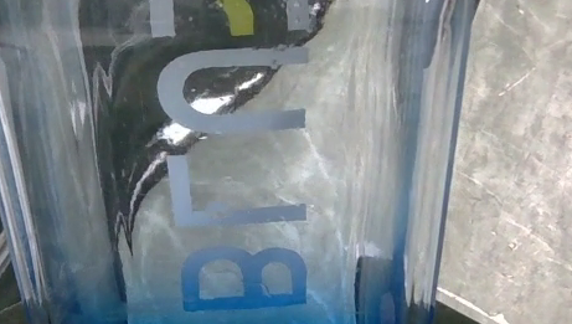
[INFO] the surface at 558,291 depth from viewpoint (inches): 8.9
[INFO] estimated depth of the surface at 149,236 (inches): 2.3
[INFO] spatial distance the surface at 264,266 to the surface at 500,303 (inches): 7.8
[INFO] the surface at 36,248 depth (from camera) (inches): 2.4
